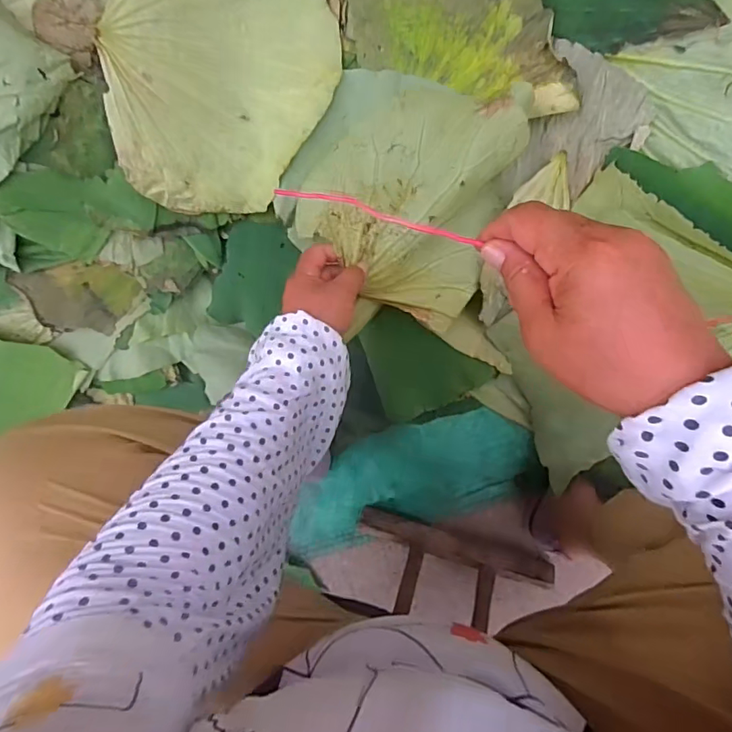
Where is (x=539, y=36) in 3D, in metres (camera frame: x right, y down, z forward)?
(0.242, -0.459, 0.632)

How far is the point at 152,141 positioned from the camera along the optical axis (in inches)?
25.40

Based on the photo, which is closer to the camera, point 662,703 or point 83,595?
point 83,595

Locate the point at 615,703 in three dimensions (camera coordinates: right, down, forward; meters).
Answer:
(0.174, 0.227, 0.373)

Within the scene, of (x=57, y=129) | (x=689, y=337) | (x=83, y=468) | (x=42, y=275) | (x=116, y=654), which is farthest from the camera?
(x=42, y=275)

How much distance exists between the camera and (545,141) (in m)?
0.687

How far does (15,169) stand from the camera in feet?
2.098

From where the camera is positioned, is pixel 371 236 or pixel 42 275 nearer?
pixel 371 236

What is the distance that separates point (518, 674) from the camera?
14.60 inches

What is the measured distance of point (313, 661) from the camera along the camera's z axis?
1.312 ft

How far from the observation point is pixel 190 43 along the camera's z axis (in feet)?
2.052

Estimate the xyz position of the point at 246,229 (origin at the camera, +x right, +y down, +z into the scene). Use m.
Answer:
(-0.171, -0.204, 0.728)

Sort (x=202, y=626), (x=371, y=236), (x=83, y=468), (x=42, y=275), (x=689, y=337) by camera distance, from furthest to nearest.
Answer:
(x=42, y=275), (x=371, y=236), (x=83, y=468), (x=202, y=626), (x=689, y=337)

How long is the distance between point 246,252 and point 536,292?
22.49 inches

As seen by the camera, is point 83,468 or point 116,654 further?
point 83,468

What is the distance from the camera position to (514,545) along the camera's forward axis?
74.6cm

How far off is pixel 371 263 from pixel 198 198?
0.309 m

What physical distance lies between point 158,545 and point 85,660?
0.230 feet

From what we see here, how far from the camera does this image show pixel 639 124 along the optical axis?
64.2cm

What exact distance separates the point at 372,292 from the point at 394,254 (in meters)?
0.047

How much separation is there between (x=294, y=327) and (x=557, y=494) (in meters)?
0.423

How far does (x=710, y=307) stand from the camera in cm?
49.9

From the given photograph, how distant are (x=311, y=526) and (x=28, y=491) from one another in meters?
0.482
